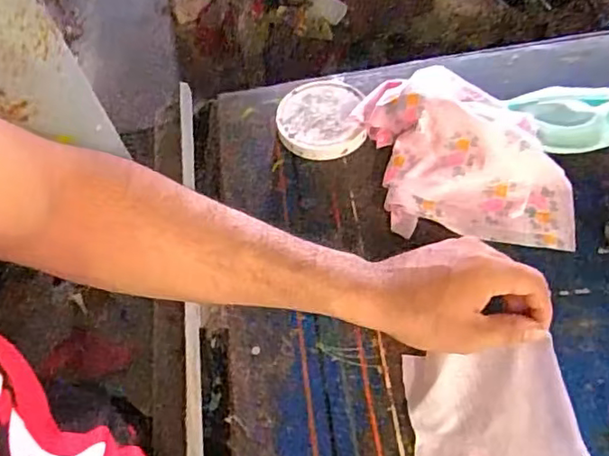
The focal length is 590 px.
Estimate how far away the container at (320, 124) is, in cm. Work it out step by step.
Edges: (276, 130), (365, 130)
True size ≈ 8.9 cm
Size in the image = 365 − 276 = 89 px
Depth = focal length × true size ÷ size in the image = 590 × 8.9 ÷ 89 = 59.0 cm
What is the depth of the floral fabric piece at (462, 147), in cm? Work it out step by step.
Edges: (354, 110), (574, 250)
True size ≈ 23.5 cm
Size in the image = √((574 − 354)² + (250 − 110)²) = 261 px
Depth = focal length × true size ÷ size in the image = 590 × 23.5 ÷ 261 = 53.1 cm
